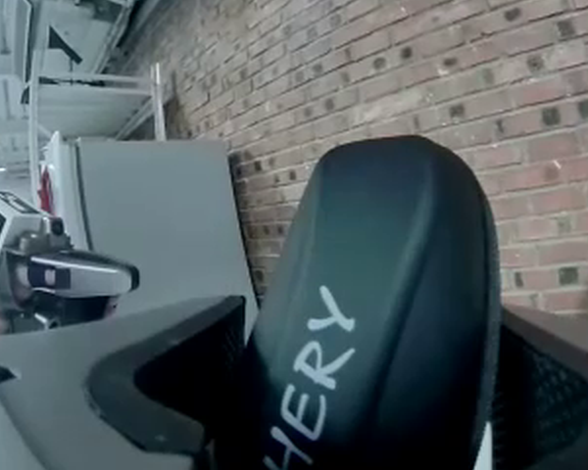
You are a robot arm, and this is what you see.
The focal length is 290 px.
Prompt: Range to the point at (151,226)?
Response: 90.1 centimeters

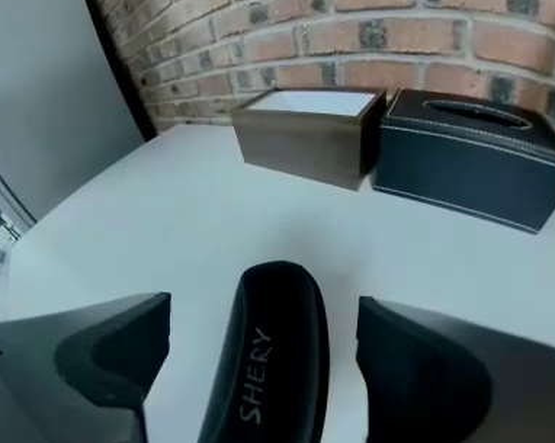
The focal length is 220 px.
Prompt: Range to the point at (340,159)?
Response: 24.9 centimeters

